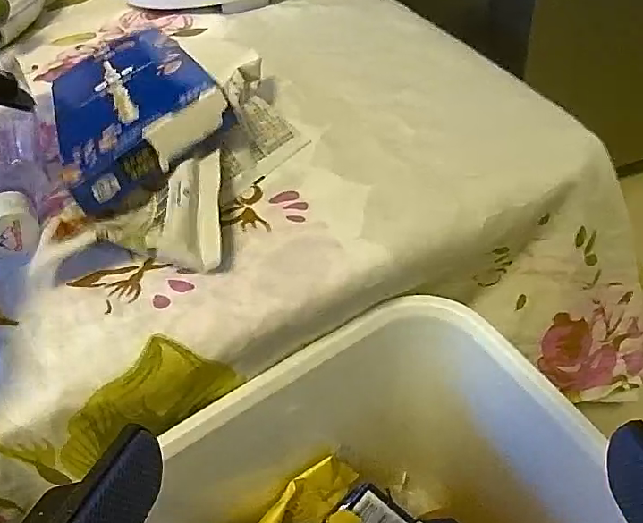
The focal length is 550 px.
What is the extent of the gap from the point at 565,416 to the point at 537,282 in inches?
4.50

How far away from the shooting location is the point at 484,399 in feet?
0.964

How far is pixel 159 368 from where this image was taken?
224 mm

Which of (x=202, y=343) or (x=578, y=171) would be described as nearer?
(x=202, y=343)

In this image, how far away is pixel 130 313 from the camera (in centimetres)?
23.6

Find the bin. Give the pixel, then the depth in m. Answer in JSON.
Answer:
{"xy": [442, 338], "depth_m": 0.290}

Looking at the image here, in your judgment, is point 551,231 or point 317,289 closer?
point 317,289

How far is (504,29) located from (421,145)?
0.281 metres

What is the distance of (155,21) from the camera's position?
442mm

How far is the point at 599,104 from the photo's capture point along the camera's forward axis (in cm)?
55.3

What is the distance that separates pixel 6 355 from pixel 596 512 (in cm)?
30.3

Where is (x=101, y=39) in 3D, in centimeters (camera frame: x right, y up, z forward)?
(-19.9, 19.5, 43.5)

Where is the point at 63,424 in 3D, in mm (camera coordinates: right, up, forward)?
(-113, -68, 212)

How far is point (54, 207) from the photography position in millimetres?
266

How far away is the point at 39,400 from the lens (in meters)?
0.210

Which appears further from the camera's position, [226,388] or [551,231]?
[551,231]

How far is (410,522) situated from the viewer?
0.342 m

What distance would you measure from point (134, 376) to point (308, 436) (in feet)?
0.441
